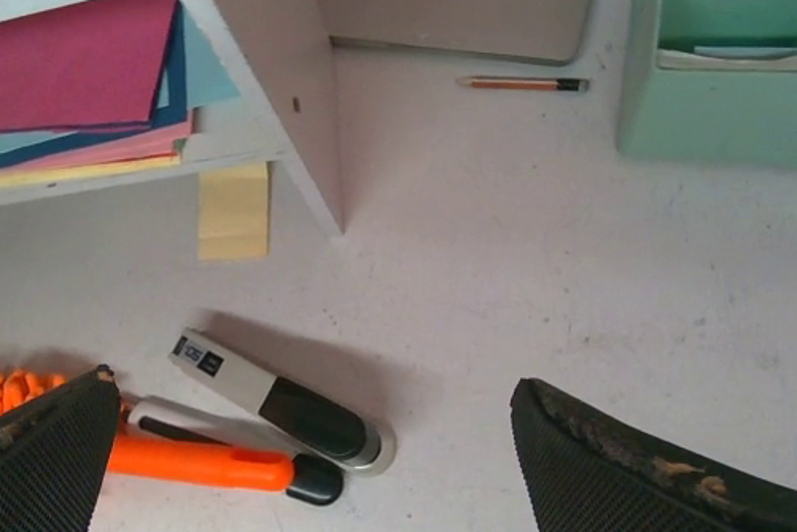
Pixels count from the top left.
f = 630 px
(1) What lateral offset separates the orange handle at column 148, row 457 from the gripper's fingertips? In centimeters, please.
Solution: left by 10.5
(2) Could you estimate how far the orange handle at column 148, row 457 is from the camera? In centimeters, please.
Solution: 38.4
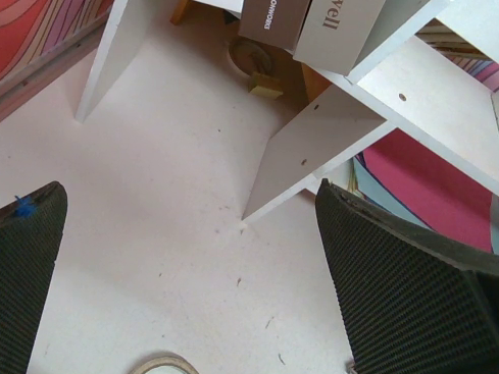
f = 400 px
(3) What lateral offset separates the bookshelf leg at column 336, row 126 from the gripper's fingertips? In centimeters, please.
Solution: right by 15.0
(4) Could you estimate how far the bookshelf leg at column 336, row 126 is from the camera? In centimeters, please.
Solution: 41.8
